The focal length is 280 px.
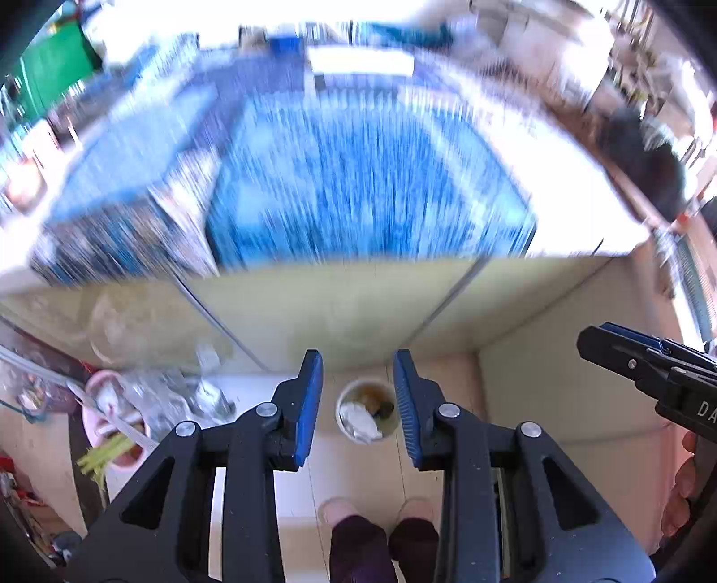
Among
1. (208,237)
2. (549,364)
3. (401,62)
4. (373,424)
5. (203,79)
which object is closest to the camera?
(208,237)

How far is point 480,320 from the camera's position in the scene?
540 mm

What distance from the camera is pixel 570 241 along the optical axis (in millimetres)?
232

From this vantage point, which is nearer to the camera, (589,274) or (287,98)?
(287,98)

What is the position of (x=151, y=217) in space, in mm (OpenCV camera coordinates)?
(-149, -52, 152)

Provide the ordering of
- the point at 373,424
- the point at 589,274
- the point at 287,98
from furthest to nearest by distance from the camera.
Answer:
the point at 373,424 > the point at 589,274 > the point at 287,98

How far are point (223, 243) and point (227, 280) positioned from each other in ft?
0.291

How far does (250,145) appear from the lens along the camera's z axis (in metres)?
0.192

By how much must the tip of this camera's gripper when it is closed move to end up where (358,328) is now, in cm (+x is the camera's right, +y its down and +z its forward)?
(0.0, 3.0, 32.4)

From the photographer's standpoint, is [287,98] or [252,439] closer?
[252,439]

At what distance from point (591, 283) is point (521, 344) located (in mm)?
287

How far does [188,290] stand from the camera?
0.261m

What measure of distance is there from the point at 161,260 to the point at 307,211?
0.129 metres

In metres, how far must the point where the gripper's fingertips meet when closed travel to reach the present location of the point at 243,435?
0.074

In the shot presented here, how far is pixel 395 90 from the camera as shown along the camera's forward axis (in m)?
0.270

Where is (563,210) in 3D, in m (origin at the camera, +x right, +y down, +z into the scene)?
(0.203, -0.078, 0.209)

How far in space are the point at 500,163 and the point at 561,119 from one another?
1.192 ft

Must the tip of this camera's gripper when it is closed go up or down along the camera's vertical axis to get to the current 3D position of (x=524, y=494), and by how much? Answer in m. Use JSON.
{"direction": "down", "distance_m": 0.017}

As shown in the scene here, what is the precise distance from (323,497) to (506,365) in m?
0.691

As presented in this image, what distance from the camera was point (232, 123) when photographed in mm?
207

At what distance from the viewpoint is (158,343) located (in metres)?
0.416

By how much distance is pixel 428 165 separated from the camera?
0.661 ft

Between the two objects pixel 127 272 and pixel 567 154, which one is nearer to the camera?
pixel 127 272

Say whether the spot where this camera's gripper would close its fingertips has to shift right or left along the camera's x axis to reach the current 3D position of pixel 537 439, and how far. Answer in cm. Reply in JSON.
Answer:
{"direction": "right", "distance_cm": 5.2}

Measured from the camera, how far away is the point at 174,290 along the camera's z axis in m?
0.258

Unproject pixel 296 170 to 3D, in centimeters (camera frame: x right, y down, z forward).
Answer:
(-4.5, -8.6, 18.2)

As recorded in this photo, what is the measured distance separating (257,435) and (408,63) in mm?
484
